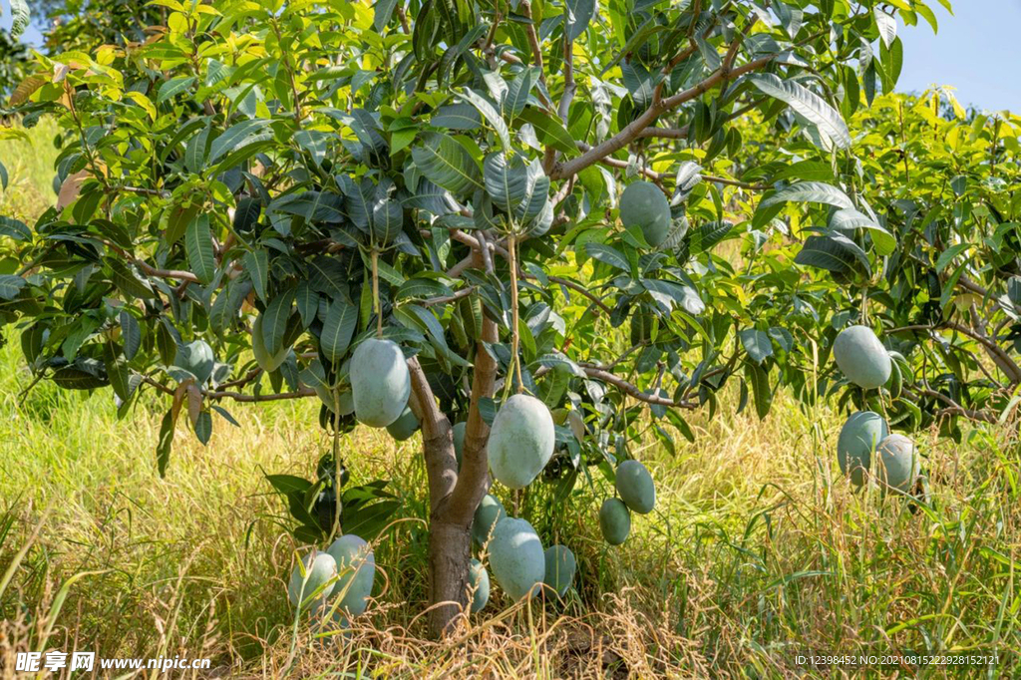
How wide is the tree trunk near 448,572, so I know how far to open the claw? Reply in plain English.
About 7 cm across.
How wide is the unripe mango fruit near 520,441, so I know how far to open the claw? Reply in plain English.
About 8 cm across.
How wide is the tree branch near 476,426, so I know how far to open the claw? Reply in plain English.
About 4 cm across.
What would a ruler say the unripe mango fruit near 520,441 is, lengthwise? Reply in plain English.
12 cm.
